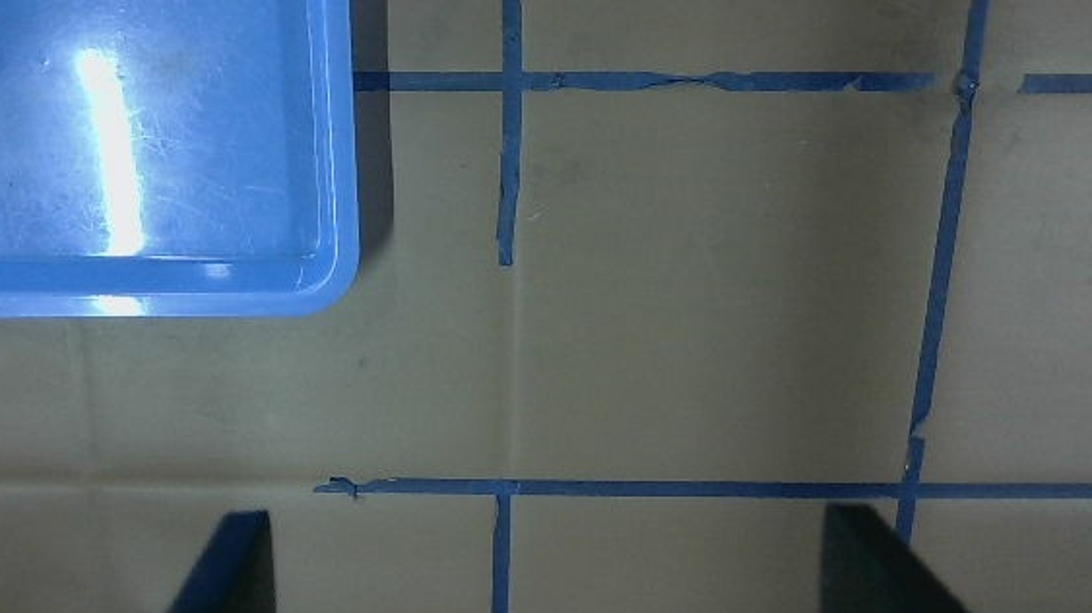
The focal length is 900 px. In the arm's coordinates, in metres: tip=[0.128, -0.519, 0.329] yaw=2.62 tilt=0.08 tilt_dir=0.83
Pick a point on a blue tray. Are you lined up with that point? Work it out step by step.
Blue tray: pixel (103, 123)
Where the gripper would land: (508, 194)
Error right in the image ≈ -0.215 m
Error up in the image ≈ 0.044 m
Image right, in the arm's axes = (cos(yaw), sin(yaw)) = (cos(2.62), sin(2.62)) = (-0.867, 0.498)
Image up, in the arm's axes = (-sin(yaw), cos(yaw)) = (-0.498, -0.867)
Move = error right × image right + error up × image up = -0.215 × (-0.867, 0.498) + 0.044 × (-0.498, -0.867) = (0.164, -0.145) m
Target = tip + move = (0.128, -0.519) + (0.164, -0.145) = (0.292, -0.664) m
Length of the move = √(0.164² + (-0.145)²) = 0.219 m
Lined up (within 0.02 m)? 0.219 ≥ 0.02, so no
